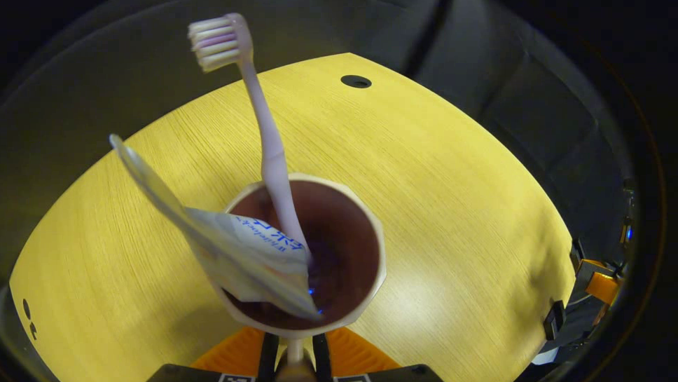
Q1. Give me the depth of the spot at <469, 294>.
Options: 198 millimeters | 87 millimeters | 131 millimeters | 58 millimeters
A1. 198 millimeters

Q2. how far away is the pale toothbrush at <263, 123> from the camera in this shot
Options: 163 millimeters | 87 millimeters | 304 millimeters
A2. 87 millimeters

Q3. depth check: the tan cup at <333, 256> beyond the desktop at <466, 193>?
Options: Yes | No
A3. No

